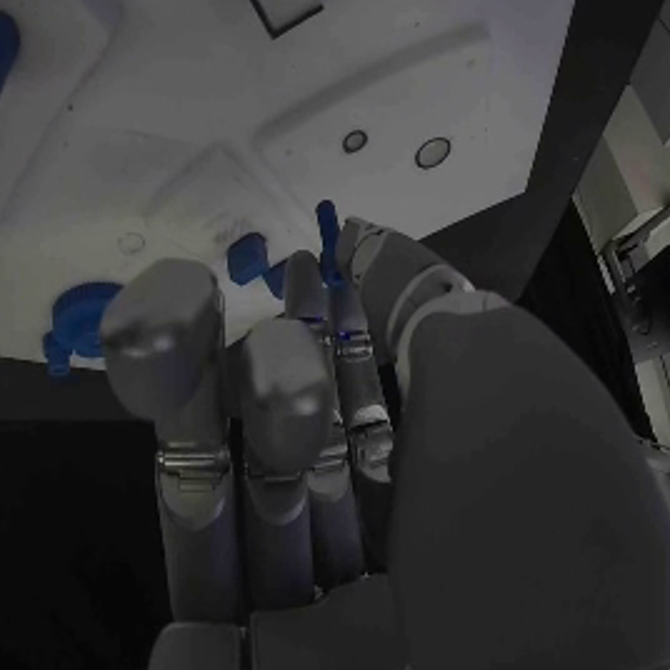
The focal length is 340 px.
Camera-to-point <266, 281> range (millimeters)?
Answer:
approx. 238 mm
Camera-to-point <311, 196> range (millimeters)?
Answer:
approx. 192 mm
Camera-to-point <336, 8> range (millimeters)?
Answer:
approx. 107 mm
